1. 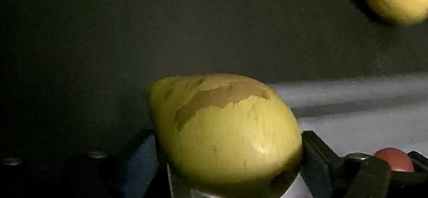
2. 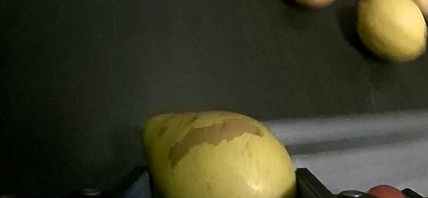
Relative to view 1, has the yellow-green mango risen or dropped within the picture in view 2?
dropped

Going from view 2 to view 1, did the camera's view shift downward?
yes

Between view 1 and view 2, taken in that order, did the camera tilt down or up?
up

